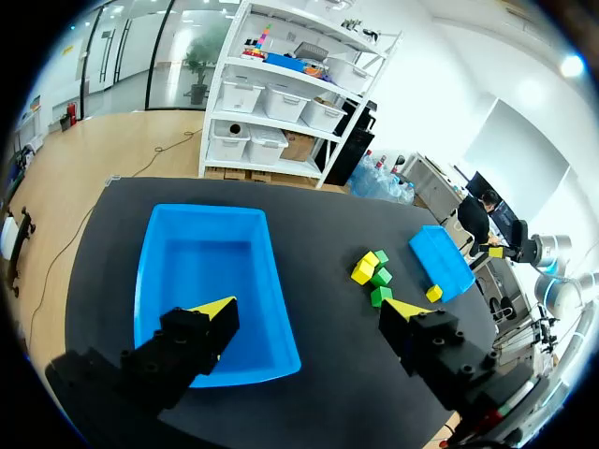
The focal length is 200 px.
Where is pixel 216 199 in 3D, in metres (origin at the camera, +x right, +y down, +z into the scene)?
(-0.184, -0.058, 0.361)

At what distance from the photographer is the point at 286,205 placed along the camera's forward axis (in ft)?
1.421

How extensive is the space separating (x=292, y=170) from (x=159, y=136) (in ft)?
5.075

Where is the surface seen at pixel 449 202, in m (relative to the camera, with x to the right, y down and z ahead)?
(2.093, -0.390, 2.363)

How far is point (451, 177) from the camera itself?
2321mm

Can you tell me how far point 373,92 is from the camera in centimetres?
167.1

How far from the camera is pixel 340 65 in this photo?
108.2cm

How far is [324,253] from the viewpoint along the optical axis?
38.2 cm

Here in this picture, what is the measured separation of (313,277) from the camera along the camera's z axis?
334 millimetres

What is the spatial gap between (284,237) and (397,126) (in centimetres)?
242.7

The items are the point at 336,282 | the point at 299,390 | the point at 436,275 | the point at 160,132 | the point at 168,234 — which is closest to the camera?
the point at 299,390

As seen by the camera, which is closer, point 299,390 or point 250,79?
point 299,390

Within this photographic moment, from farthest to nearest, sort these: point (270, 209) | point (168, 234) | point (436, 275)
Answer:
point (436, 275) > point (270, 209) > point (168, 234)

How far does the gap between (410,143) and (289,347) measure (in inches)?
112.59

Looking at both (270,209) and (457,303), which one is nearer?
(270,209)

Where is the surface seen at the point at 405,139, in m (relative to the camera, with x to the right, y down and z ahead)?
(1.306, -1.197, 2.227)

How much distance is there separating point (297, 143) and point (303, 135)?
99 millimetres

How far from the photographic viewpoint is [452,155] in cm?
256.4

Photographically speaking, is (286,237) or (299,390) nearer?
(299,390)

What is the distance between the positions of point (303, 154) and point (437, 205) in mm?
2221

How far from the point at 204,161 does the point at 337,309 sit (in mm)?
1483

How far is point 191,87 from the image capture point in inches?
69.08

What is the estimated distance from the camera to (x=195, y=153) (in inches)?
60.14
